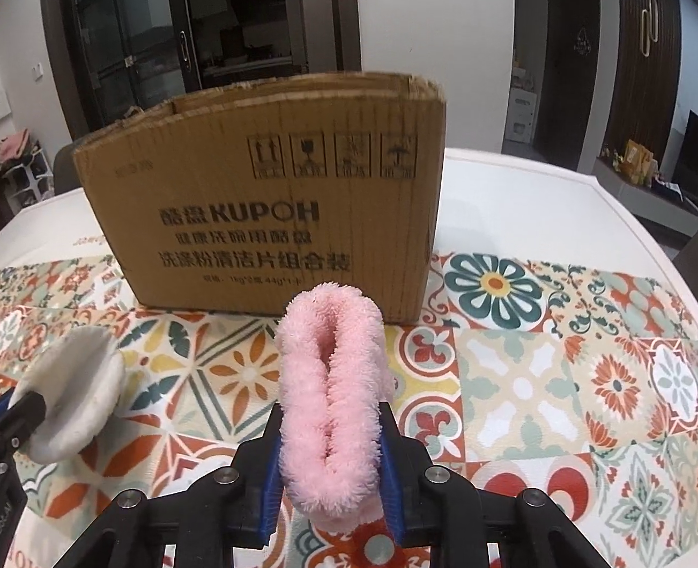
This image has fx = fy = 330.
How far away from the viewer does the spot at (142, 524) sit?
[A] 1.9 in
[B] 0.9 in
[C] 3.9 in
[A] 1.9 in
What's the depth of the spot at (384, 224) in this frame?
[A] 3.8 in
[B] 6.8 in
[B] 6.8 in
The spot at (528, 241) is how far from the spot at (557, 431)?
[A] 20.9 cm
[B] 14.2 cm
[A] 20.9 cm
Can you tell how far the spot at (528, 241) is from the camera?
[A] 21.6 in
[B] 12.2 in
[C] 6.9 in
[B] 12.2 in
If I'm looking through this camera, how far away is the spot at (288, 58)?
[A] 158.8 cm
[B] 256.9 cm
[B] 256.9 cm
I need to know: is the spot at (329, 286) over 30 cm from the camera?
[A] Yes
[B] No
[B] No
